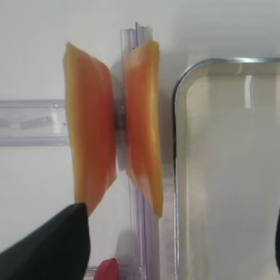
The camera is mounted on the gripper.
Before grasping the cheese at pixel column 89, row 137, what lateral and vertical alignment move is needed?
left: 1.8 inches; up: 0.5 inches
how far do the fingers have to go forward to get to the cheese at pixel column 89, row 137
1.9 inches
